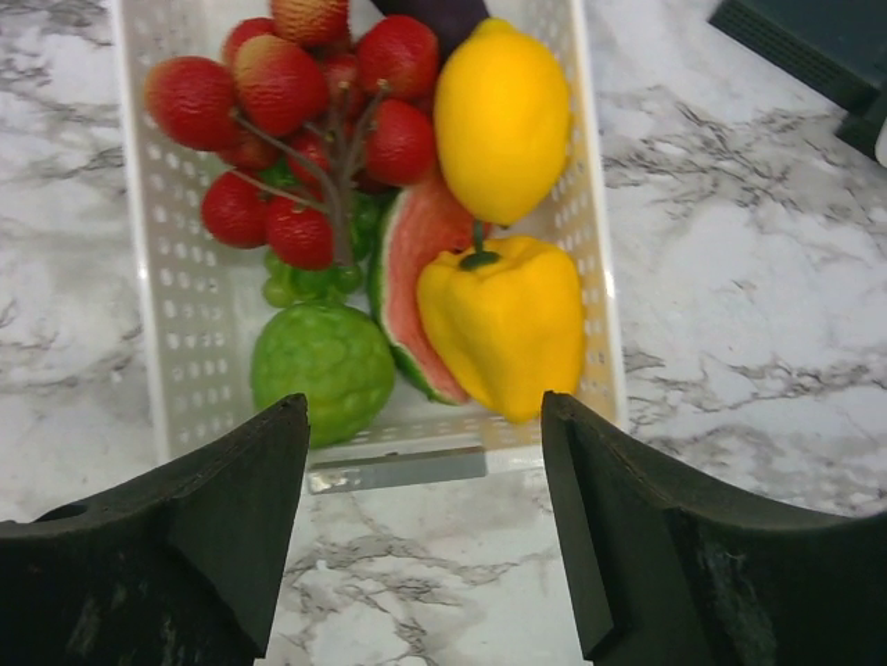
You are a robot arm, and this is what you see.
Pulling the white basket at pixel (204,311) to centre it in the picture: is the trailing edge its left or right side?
left
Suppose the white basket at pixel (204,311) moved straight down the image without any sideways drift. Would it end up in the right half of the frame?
no
